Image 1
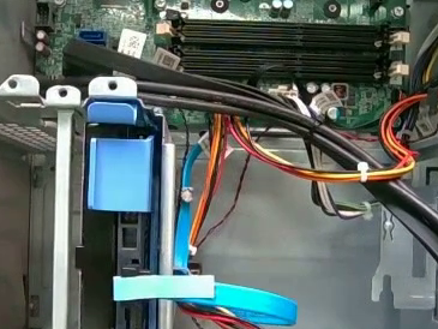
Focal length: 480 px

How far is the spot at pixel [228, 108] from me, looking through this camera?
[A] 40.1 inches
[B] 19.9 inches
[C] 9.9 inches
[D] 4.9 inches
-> C
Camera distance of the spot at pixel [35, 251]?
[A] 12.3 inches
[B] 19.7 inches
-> A
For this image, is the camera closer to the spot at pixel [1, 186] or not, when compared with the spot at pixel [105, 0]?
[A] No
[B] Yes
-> B
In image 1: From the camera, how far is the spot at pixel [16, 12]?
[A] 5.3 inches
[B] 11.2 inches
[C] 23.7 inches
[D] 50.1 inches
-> B
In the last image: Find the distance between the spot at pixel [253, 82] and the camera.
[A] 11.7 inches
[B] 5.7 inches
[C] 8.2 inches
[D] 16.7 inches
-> A
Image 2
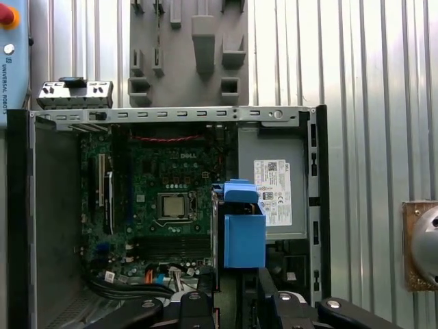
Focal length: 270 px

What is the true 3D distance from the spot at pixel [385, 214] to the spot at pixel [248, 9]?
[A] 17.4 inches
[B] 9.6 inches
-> A
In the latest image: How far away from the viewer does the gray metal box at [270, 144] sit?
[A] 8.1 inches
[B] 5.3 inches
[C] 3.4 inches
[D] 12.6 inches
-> D
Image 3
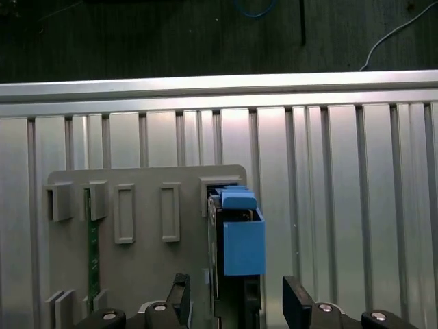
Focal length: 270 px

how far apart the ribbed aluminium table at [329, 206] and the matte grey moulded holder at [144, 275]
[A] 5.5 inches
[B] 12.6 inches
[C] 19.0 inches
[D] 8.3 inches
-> D
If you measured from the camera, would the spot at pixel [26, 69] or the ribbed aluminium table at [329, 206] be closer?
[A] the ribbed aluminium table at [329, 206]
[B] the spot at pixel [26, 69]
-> A
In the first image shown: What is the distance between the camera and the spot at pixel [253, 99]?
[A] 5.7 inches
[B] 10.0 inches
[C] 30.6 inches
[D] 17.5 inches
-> B
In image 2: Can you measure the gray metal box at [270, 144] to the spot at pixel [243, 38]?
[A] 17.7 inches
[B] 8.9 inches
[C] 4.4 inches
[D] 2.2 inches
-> B
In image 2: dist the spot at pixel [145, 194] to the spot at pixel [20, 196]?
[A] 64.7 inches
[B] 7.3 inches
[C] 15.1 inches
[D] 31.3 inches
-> B
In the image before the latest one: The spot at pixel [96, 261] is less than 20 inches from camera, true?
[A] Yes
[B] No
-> A
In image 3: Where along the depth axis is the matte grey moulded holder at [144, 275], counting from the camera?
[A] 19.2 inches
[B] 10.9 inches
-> B
